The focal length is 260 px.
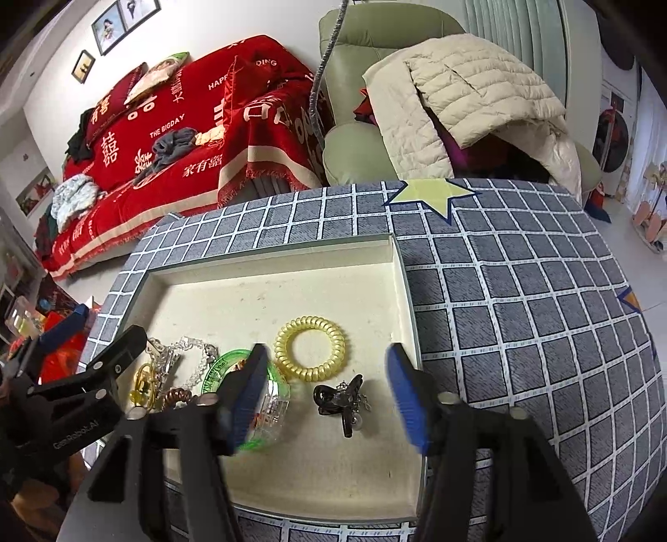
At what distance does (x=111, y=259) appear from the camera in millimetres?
1400

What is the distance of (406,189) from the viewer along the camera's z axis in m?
0.300

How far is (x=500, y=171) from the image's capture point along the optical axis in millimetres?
436

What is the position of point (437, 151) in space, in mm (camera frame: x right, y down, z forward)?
(218, -262, 423)

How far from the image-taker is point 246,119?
64.9 centimetres

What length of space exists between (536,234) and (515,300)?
113 mm

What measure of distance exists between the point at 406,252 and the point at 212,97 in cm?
147.6

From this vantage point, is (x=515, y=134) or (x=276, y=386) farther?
(x=515, y=134)

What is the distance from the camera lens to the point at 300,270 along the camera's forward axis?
0.816ft

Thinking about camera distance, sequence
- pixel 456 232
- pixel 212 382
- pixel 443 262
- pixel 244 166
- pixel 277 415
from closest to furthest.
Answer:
pixel 277 415, pixel 212 382, pixel 443 262, pixel 456 232, pixel 244 166

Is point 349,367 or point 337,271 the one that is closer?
point 349,367

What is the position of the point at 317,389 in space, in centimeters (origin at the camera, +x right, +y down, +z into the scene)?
(-0.6, 6.6, 15.4)

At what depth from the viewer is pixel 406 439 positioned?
14.1 cm

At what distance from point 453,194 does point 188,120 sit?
1530mm

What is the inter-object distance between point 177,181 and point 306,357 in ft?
3.370

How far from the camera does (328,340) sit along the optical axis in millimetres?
199

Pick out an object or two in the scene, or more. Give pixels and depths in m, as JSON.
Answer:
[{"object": "cream tray", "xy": [271, 267], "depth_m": 0.248}, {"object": "yellow star", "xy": [434, 194], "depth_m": 0.289}, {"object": "yellow coil", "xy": [310, 348], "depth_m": 0.198}, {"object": "grey checked cloth", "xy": [521, 292], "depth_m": 0.185}, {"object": "black clip", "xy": [340, 398], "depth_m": 0.149}]

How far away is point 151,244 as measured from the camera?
0.365 metres
